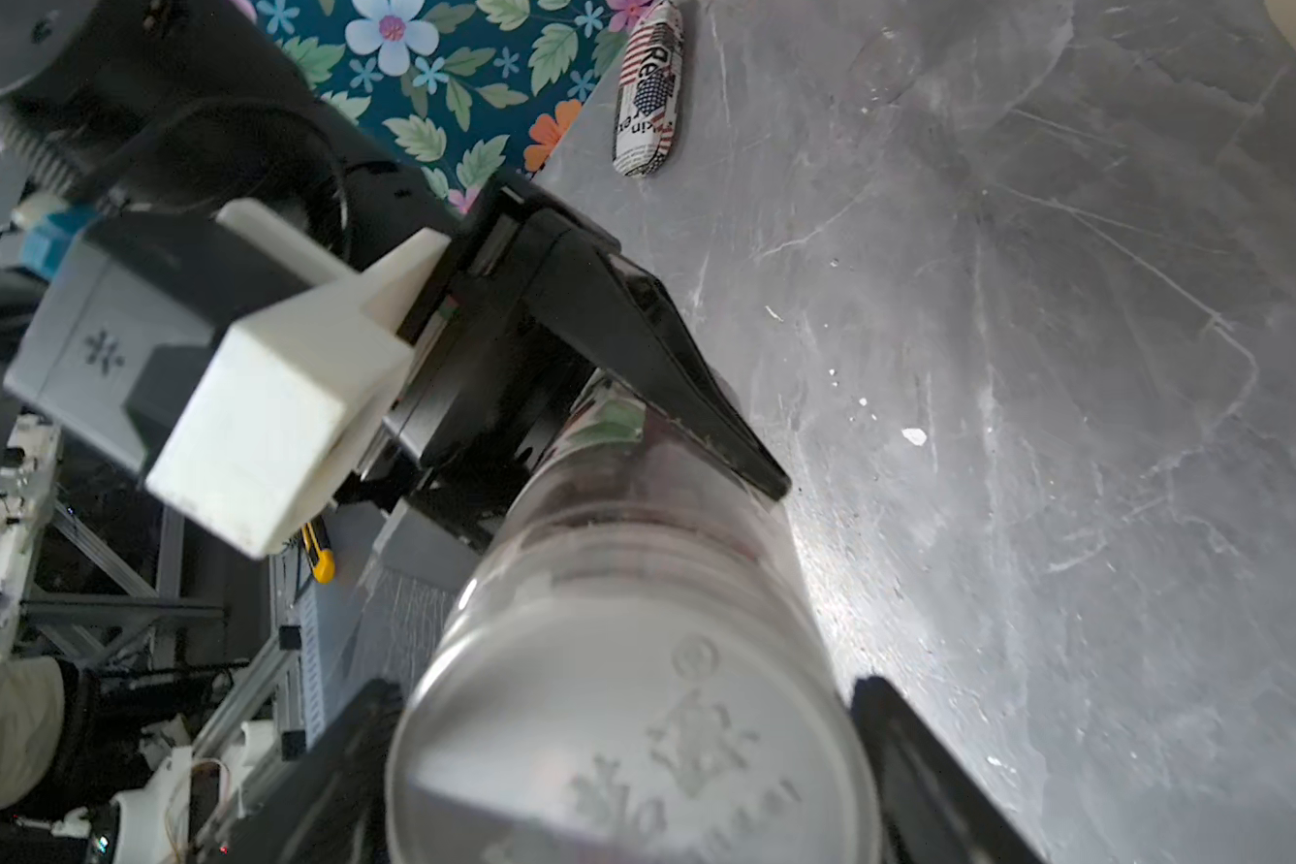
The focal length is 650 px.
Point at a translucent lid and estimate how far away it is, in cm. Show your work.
Position in the image: (630, 785)
Opposite edges: (391, 760), (864, 760)
Span in the image = 864 − 391 = 473 px
Actual span ≈ 5.5 cm
Distance = focal length × actual span ÷ span in the image = 650 × 5.5 ÷ 473 = 7.6 cm
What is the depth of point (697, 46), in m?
0.595
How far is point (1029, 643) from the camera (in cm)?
30.6
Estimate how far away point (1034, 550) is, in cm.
31.4
